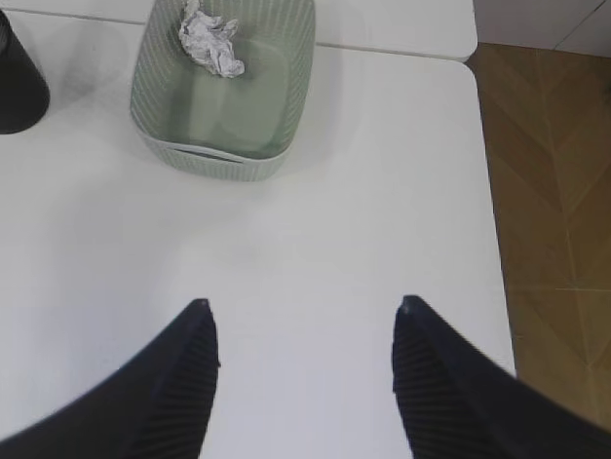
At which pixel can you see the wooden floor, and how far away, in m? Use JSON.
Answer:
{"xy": [559, 190], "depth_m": 1.357}

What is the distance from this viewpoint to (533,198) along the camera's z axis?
52.68 inches

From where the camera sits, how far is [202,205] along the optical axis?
1.607ft

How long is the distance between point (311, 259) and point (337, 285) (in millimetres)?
37

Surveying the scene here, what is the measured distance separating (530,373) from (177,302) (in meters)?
1.048

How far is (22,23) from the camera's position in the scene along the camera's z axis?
0.515m

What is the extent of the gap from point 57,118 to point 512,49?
139.5cm

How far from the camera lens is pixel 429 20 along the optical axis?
0.598 m

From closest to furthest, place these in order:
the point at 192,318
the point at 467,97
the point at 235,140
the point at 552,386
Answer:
1. the point at 192,318
2. the point at 235,140
3. the point at 467,97
4. the point at 552,386

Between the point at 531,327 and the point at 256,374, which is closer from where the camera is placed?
the point at 256,374

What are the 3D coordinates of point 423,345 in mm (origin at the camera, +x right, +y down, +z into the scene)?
(23, 23, 95)

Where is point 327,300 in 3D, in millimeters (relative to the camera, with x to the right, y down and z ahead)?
(23, 71, 483)

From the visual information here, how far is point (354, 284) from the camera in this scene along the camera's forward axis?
491mm

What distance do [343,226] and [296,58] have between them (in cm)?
19.5

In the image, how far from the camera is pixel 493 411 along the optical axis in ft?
0.233

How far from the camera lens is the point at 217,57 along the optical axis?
0.485m

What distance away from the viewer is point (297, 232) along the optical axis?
0.497m

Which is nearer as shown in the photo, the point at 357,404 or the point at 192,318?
the point at 192,318

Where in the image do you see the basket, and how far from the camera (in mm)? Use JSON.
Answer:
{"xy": [229, 93], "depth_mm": 529}
